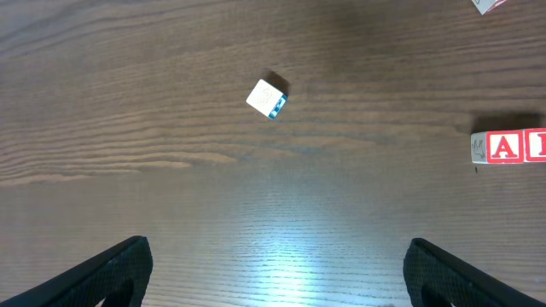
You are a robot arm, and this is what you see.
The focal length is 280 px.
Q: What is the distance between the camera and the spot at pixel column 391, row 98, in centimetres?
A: approx. 29.9 cm
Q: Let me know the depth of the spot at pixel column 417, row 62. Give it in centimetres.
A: approx. 29.4 cm
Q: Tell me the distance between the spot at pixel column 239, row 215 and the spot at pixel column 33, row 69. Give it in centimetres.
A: approx. 37.4 cm
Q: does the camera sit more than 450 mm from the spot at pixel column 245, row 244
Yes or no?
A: no
